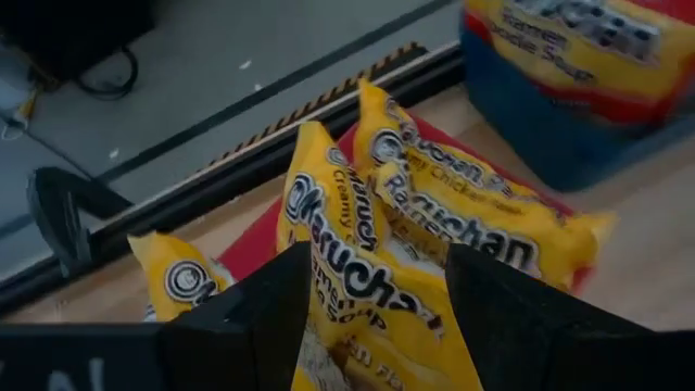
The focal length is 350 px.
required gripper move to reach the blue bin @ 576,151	Right: 10.6 cm, up: 1.7 cm and forward: 8.1 cm.
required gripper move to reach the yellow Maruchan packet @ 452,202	Right: 3.2 cm, up: 0.5 cm and forward: 3.9 cm.
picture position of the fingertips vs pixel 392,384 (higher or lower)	Higher.
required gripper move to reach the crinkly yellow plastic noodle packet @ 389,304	Right: 0.4 cm, down: 2.2 cm and forward: 0.8 cm.
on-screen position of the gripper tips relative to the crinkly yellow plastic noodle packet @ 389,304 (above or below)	Above.
